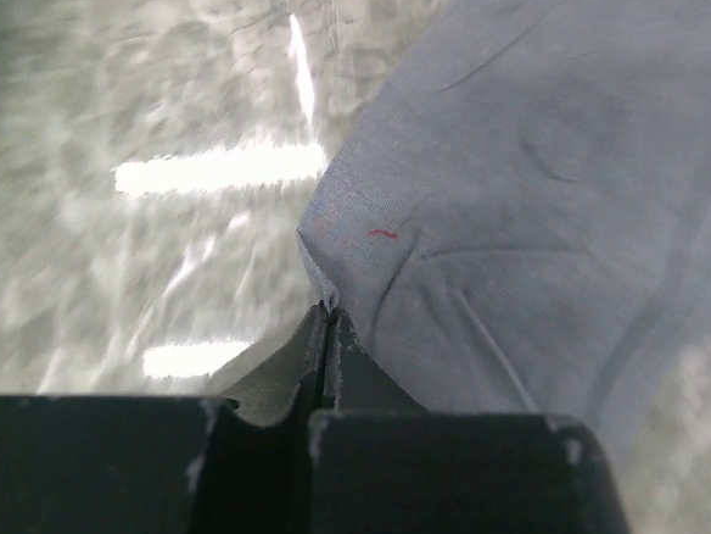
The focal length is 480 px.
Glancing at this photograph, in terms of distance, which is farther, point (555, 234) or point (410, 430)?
point (555, 234)

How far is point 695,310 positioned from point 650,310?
0.017 m

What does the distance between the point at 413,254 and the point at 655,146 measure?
8.8 centimetres

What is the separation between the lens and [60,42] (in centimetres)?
15.3

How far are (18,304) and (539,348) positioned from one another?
0.626ft

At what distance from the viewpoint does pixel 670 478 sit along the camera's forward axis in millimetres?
184

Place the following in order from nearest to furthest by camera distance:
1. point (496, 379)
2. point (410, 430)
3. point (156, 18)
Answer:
point (410, 430) → point (156, 18) → point (496, 379)

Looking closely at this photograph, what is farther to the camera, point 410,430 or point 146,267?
point 146,267

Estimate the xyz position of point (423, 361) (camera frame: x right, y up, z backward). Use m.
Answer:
(0.024, -0.034, -0.172)

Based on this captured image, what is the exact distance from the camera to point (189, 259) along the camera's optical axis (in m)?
0.168

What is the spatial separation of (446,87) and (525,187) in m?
0.043

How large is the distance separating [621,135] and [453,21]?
0.220 feet

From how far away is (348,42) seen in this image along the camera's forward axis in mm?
152

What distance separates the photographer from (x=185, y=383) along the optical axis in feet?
0.586

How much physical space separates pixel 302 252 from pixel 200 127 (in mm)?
54

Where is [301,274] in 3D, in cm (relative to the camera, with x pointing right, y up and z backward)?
(-1.9, -0.3, -16.9)

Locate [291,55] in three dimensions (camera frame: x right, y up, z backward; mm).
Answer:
(-21, 69, -153)

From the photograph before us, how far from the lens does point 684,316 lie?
170mm

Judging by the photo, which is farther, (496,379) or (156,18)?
(496,379)

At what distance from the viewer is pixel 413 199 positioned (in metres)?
0.162

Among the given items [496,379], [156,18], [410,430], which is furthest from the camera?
[496,379]

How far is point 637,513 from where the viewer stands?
0.617 ft

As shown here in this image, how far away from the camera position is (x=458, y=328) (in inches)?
6.69
